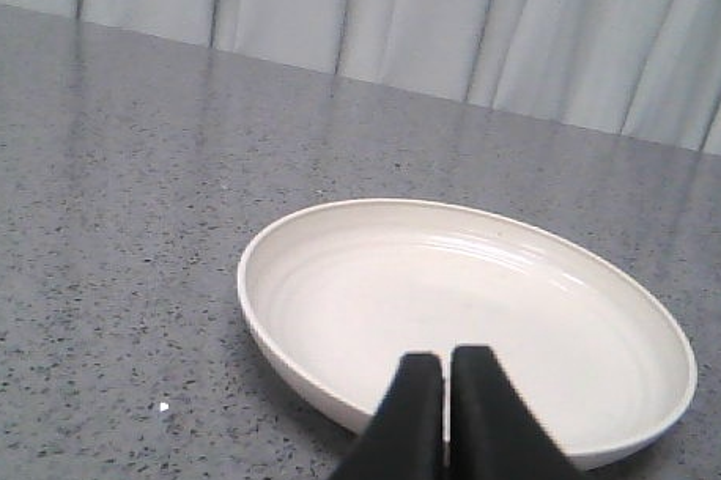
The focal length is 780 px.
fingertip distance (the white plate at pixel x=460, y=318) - 24.2 cm
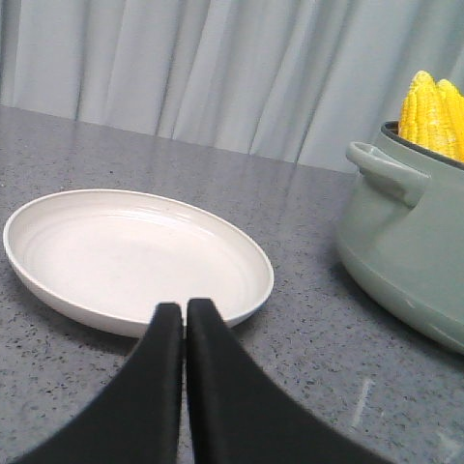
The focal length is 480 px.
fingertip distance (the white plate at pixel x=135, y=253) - 26.1 cm
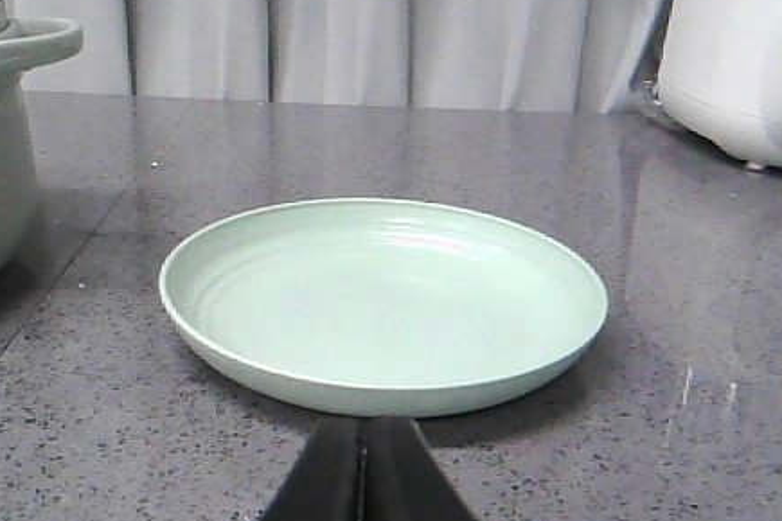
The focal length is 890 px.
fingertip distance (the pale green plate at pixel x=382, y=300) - 30.6 cm
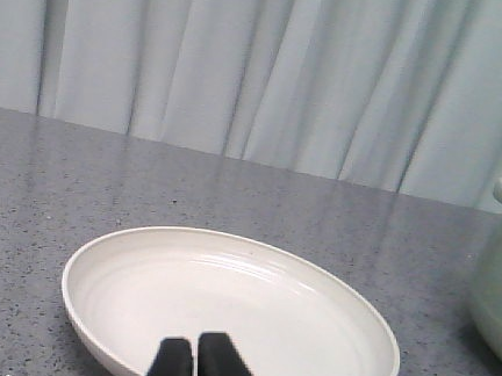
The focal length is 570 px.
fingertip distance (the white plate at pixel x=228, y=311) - 24.9 cm
